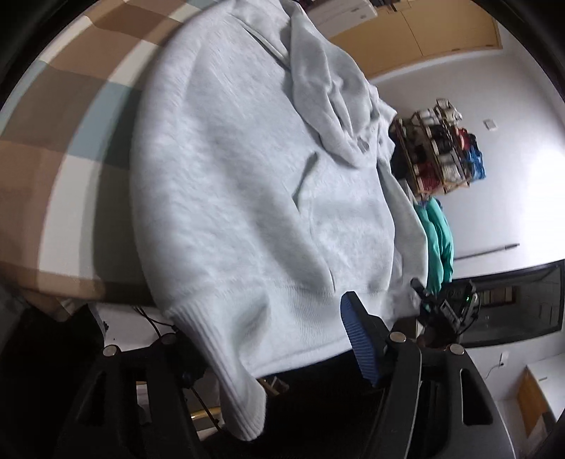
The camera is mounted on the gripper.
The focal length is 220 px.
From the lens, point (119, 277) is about 3.6 in away.
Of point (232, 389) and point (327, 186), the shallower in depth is point (232, 389).
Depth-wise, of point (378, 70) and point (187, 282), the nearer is point (187, 282).
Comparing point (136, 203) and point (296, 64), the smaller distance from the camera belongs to point (136, 203).
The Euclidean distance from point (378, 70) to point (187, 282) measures 90.0 in.
